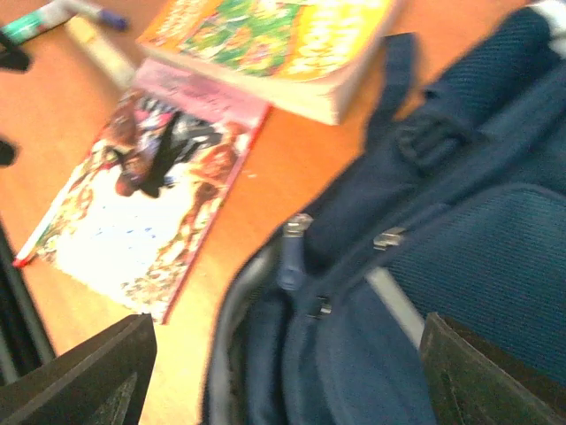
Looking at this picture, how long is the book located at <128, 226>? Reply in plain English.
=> In real life, the book located at <128, 226> is about 200 millimeters long.
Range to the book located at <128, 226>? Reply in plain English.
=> The picture puts the book located at <128, 226> at a depth of 281 millimeters.
